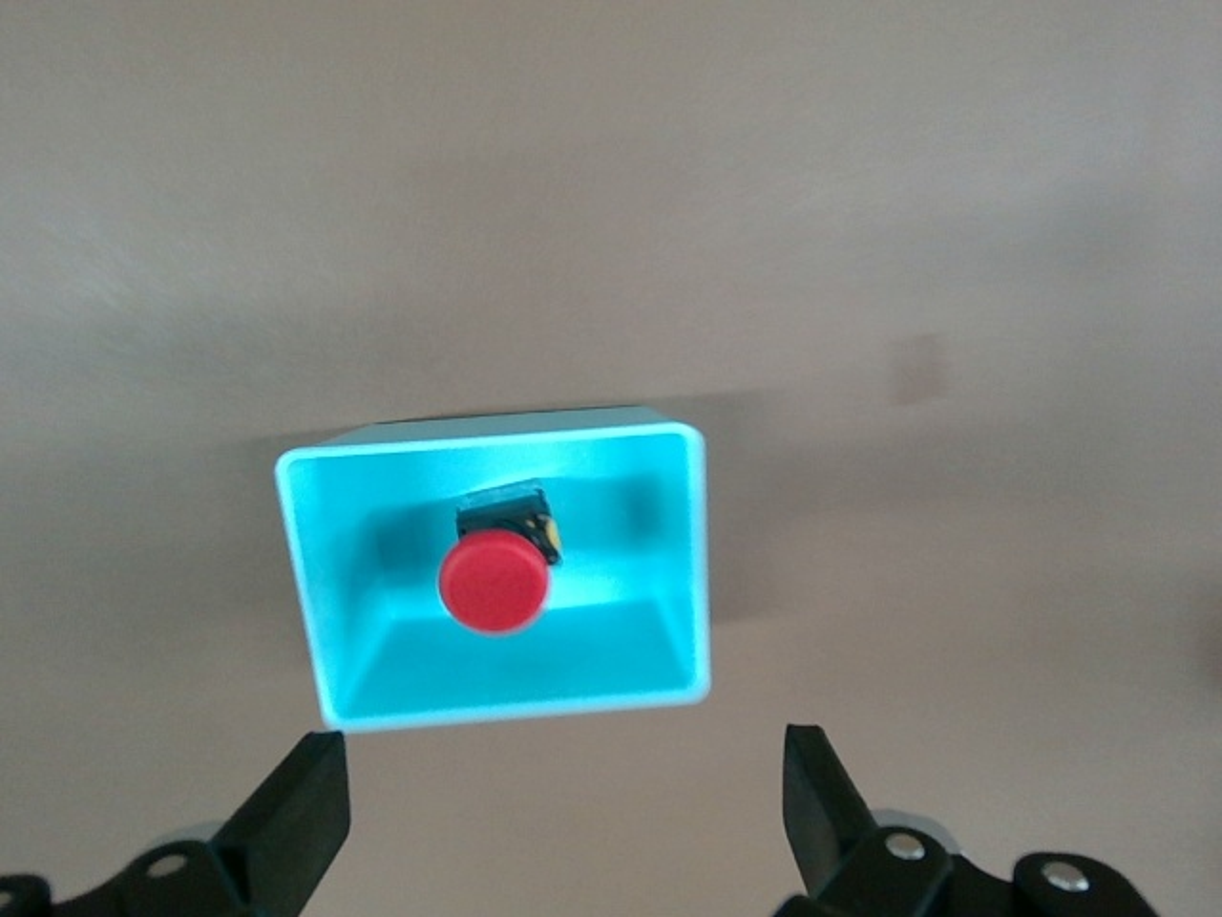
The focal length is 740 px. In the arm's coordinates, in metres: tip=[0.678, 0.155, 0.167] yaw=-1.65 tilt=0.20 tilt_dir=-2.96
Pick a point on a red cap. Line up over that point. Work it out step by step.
Red cap: at (493, 574)
Going straight down, the gripper lands at: (573, 500)
Offset right in the image: about -0.026 m
Offset up in the image: about 0.001 m
Image right, in the arm's axes = (cos(yaw), sin(yaw)) = (cos(-1.65), sin(-1.65)) = (-0.079, -0.997)
Image up, in the arm's axes = (-sin(yaw), cos(yaw)) = (0.997, -0.079)
Move = offset right * image right + offset up * image up = -0.026 * (-0.079, -0.997) + 0.001 * (0.997, -0.079) = (0.003, 0.026) m
New position = tip + move = (0.678, 0.155) + (0.003, 0.026) = (0.681, 0.181) m
Distance to move = sqrt(0.003^2 + 0.026^2) = 0.026 m
Lined up already (within 0.02 m)? 0.026 >= 0.02, so no
